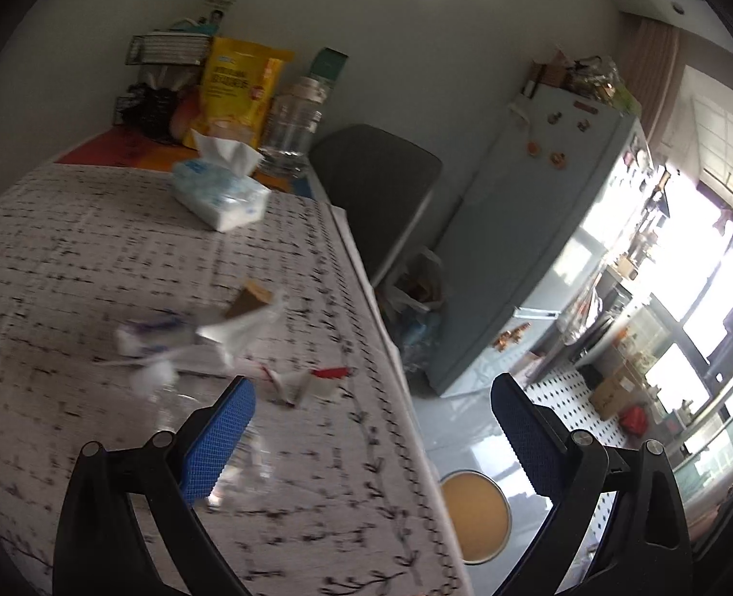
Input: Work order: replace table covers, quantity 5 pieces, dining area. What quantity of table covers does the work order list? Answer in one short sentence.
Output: The work order lists 5 pieces.
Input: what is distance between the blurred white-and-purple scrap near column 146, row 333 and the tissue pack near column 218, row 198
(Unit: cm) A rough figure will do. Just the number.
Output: 24
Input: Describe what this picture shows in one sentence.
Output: A tilted view past two blue-padded gripper fingers shows a table with a patterned cloth, scattered wrappers, a clear bottle and a tissue pack, with a chair, a refrigerator and a bright window area beyond.
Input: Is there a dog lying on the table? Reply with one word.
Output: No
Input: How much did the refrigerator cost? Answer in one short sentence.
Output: I can't tell the refrigerator's price from a photo.
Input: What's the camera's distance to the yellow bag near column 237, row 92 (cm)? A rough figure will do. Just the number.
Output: 50
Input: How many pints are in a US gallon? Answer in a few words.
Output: Eight pints
